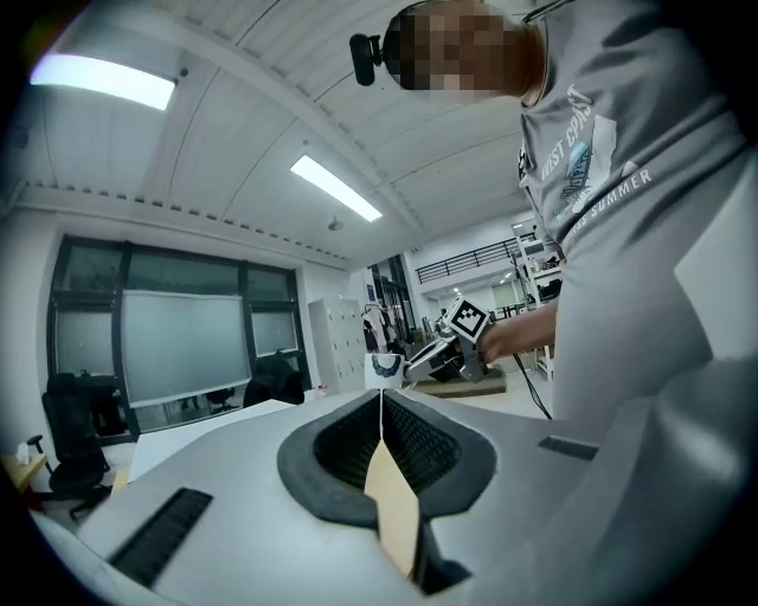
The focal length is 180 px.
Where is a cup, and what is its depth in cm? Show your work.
Pixel: (381, 366)
Endpoints: (364, 371), (403, 371)
Apparent size = 403 - 364 = 39 px
Real size ~ 7.4 cm
Depth = focal length * real size / apparent size = 180 * 7.4 / 39 = 34.2 cm
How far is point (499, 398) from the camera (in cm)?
196.1
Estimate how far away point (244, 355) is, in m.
2.221
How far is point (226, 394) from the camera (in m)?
1.841
